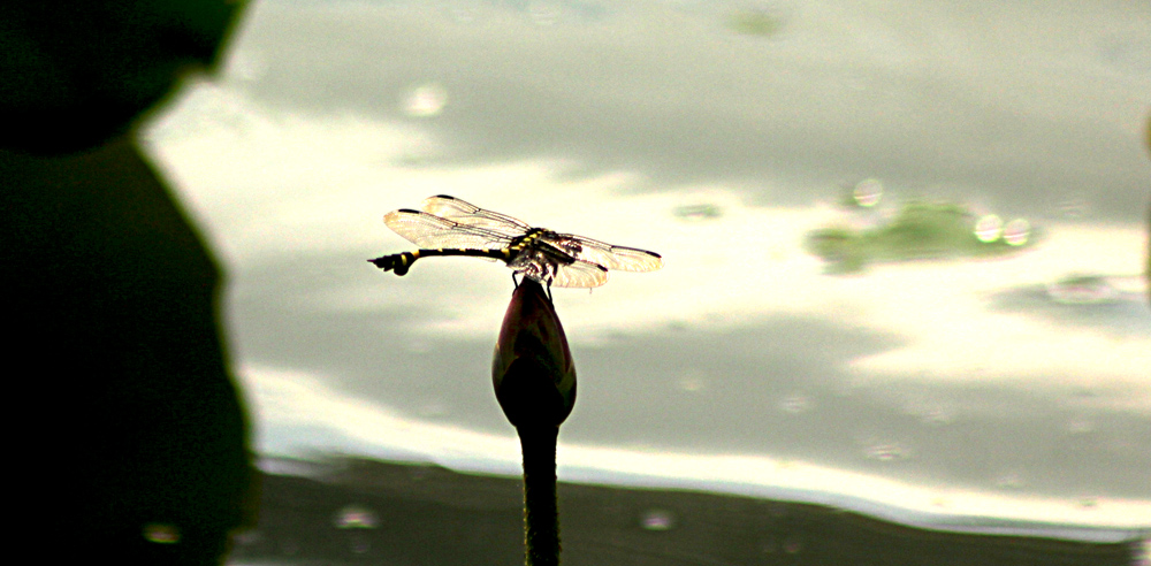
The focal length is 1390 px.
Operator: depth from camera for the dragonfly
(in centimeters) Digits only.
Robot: 42.1
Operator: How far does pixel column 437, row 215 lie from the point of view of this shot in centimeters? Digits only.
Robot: 47.3
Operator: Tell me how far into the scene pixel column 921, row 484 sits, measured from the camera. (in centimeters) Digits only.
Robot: 61.4
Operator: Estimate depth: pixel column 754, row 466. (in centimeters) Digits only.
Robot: 62.8
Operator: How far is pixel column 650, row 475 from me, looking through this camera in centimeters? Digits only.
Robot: 62.1
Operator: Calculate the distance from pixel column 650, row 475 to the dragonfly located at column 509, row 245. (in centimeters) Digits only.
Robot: 22.9
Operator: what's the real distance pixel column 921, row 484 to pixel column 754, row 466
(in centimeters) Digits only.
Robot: 7.4
